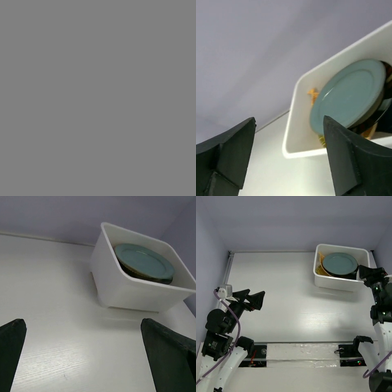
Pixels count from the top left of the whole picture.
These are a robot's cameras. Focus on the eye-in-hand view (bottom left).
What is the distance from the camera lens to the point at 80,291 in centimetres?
64.7

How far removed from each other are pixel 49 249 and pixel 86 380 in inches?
18.49

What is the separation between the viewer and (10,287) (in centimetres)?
53.2

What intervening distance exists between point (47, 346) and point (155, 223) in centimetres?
76.6

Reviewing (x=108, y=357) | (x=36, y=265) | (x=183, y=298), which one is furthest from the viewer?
(x=183, y=298)

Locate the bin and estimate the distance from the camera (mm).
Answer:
(129, 290), 565 mm

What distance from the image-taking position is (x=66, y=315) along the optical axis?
1.830ft

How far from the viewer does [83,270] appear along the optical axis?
28.59 inches

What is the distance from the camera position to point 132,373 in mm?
533

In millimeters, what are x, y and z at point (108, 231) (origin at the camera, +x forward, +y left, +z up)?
(688, -35, 216)

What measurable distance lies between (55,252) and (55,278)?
13.8 cm

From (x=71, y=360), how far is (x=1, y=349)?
0.39 m

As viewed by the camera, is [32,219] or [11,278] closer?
[11,278]

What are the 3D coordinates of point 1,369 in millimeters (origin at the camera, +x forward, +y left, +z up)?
(107, 55, -43)

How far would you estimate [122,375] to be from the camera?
1.684 feet

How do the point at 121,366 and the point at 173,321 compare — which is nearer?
the point at 121,366

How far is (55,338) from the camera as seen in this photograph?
49.3 centimetres

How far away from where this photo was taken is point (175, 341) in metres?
0.10
